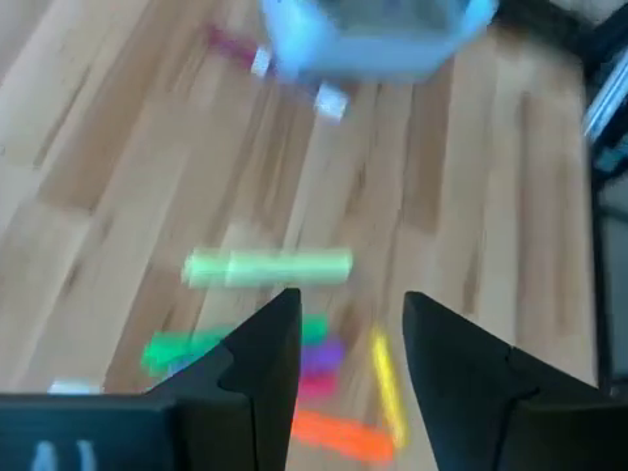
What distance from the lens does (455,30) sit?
0.38m

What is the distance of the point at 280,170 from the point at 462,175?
182mm

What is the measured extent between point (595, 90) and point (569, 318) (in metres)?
0.31

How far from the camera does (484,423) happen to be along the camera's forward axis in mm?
66

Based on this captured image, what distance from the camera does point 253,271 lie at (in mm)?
309

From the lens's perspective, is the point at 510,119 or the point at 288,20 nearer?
the point at 288,20

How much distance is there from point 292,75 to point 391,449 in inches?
12.43

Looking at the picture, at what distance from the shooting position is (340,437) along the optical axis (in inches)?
11.39

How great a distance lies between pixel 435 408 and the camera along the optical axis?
8.4 centimetres

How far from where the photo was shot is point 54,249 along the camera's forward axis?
276 millimetres

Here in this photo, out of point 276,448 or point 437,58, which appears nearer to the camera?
point 276,448

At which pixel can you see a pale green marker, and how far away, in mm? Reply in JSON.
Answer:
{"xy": [268, 267], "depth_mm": 309}

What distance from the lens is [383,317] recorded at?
0.33 meters

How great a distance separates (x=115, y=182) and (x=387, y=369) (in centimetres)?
24.0

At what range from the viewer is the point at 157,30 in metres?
0.35

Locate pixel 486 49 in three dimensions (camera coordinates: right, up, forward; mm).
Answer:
(198, 214, 482)

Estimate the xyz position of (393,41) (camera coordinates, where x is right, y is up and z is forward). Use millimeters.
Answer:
(69, 169, 367)

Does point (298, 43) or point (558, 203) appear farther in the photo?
point (558, 203)
